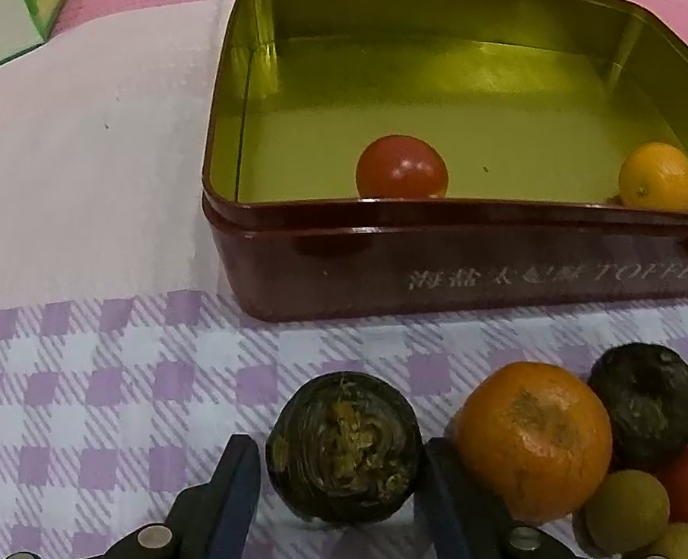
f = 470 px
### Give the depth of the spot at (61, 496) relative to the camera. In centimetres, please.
Roughly 11.2 cm.

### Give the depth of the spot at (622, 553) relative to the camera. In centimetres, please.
Roughly 9.6 cm.

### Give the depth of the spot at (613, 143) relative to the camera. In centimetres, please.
Roughly 20.2 cm.

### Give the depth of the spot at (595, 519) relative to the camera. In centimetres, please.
Roughly 10.0 cm.

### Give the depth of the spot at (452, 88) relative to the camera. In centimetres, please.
Roughly 21.6 cm.

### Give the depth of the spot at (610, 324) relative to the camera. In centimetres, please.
Roughly 14.7 cm.

